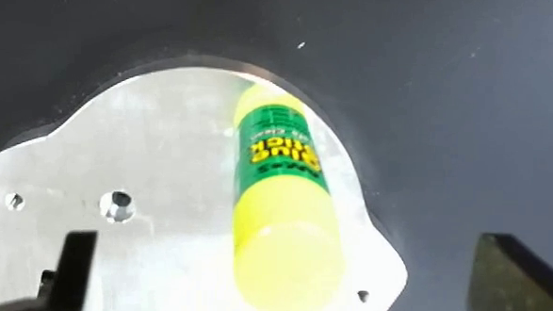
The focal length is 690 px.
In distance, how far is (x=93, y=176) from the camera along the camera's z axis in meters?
0.295

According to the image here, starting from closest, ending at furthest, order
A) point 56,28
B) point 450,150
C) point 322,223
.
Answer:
point 322,223
point 56,28
point 450,150

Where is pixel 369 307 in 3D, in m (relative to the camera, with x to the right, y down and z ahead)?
(0.041, 0.070, 0.324)

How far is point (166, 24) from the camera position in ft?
0.936

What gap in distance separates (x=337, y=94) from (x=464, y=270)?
0.343 ft

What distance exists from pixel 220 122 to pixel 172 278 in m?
0.081

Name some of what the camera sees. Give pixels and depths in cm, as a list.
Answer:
- glue stick (281, 214): 20.3 cm

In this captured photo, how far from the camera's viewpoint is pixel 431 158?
313 millimetres

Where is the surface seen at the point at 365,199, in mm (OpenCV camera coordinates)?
(39, 20, 319)

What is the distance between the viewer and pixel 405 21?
0.291 meters

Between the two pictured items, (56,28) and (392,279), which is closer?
(56,28)

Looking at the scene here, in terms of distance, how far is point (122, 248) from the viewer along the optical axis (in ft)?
1.014

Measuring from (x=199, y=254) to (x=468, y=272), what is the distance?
0.408 ft

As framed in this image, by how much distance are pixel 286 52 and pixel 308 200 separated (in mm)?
99

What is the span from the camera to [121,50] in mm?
288

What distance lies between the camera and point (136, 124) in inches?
11.31

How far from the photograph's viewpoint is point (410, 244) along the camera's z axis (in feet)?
1.079
